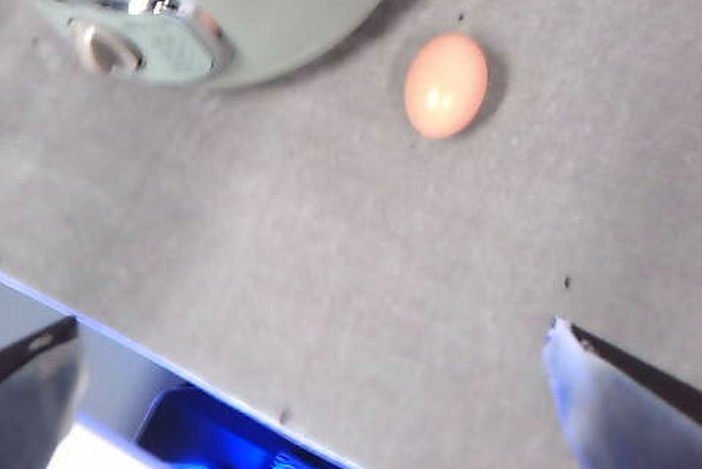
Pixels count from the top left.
In the wrist camera view, aligning the jaws with the egg takes a move of 7cm right and 1cm up.
Only counting the approach direction, the egg is forward of the fingertip plane by 23cm.
